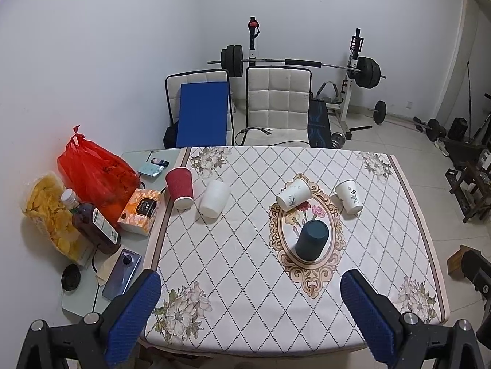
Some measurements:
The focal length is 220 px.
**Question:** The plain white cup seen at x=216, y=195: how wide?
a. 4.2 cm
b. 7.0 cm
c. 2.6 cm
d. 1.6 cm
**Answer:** b

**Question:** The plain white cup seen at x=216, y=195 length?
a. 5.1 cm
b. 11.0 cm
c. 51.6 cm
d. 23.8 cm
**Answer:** b

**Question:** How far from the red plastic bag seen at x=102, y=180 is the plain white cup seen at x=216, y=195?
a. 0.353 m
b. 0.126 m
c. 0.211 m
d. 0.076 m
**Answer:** a

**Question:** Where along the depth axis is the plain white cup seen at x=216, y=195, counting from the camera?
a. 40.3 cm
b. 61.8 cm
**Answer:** b

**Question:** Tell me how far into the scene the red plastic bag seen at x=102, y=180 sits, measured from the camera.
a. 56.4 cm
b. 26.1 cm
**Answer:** a

